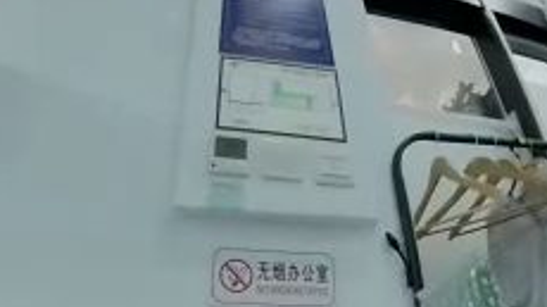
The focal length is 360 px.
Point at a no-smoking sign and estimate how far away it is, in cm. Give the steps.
Location: (274, 279)
Edge pixels: (212, 277), (334, 283)
Size in pixels = √((334 − 212)² + (283 − 277)²) = 122 px
True size ≈ 24.7 cm
Depth = focal length × true size / size in pixels = 360 × 24.7 / 122 = 72.9 cm
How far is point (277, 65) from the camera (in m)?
0.882
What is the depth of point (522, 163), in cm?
77.6
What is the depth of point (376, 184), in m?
0.760
